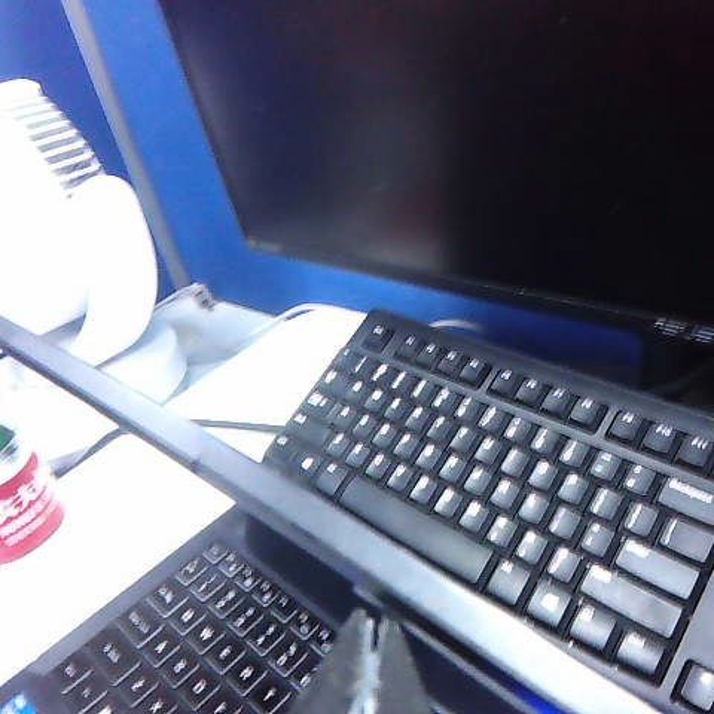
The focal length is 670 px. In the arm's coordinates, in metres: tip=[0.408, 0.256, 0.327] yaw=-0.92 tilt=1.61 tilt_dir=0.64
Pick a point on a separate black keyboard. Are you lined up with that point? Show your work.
Separate black keyboard: at (577, 499)
Spot straight below the gripper: below the image
Error right in the image ≈ 0.056 m
Error up in the image ≈ 0.217 m
Image right, in the arm's axes = (cos(yaw), sin(yaw)) = (cos(-0.92), sin(-0.92)) = (0.606, -0.796)
Image up, in the arm's axes = (-sin(yaw), cos(yaw)) = (0.796, 0.606)
Move = error right * image right + error up * image up = 0.056 * (0.606, -0.796) + 0.217 * (0.796, 0.606) = (0.207, 0.087) m
New position = tip + move = (0.408, 0.256) + (0.207, 0.087) = (0.615, 0.343) m
Distance to move = sqrt(0.207^2 + 0.087^2) = 0.225 m
Lined up (within 0.02 m)? 0.225 >= 0.02, so no
